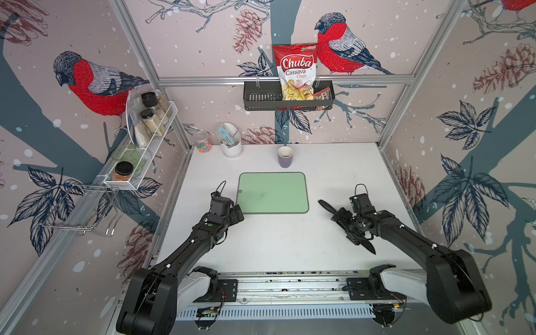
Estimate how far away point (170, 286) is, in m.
0.407
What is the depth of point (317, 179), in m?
1.067
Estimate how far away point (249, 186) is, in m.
1.034
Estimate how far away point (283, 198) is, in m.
0.984
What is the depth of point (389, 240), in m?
0.578
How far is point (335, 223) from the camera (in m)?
0.912
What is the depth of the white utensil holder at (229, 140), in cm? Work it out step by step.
Edges: (227, 122), (231, 157)
Real size ≈ 19.7 cm
Apparent size = sqrt((231 - 227)^2 + (157 - 122)^2) = 35 px
Focal length ≈ 200 px
Depth = focal length * real size / apparent size = 200 * 19.7 / 35 = 112.6 cm
